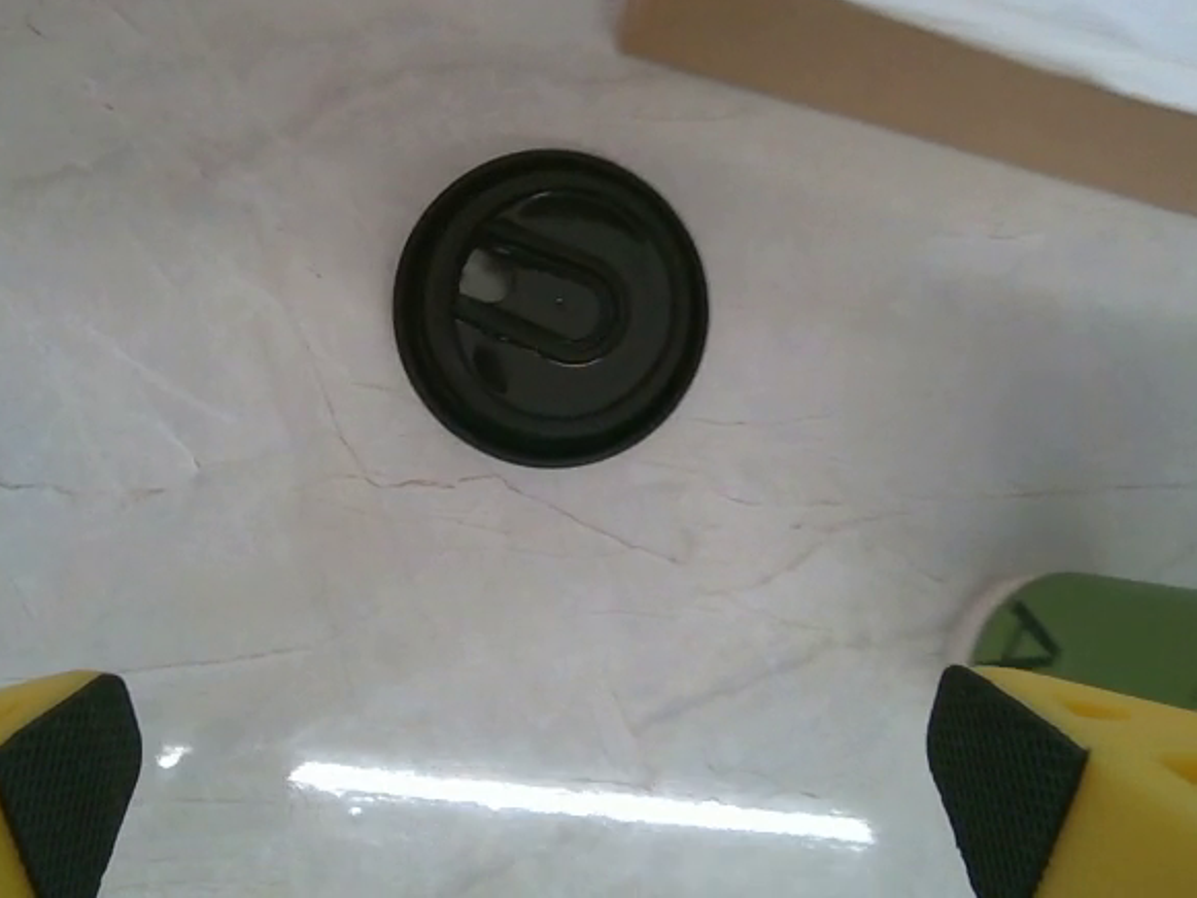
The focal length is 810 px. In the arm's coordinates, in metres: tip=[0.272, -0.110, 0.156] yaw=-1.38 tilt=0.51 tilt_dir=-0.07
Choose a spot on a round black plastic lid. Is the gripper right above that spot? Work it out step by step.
Round black plastic lid: pixel (553, 309)
Where the gripper would land: (460, 550)
Error right in the picture ≈ 0.025 m
Error up in the picture ≈ 0.067 m
Picture right, in the arm's axes = (cos(yaw), sin(yaw)) = (cos(-1.38), sin(-1.38)) = (0.190, -0.982)
Picture up, in the arm's axes = (-sin(yaw), cos(yaw)) = (0.982, 0.190)
Move = error right × picture right + error up × picture up = 0.025 × (0.190, -0.982) + 0.067 × (0.982, 0.190) = (0.071, -0.012) m
New position = tip + move = (0.272, -0.110) + (0.071, -0.012) = (0.343, -0.122) m
Length of the move = √(0.071² + (-0.012)²) = 0.072 m
Lined up (within 0.02 m)? 0.072 ≥ 0.02, so no
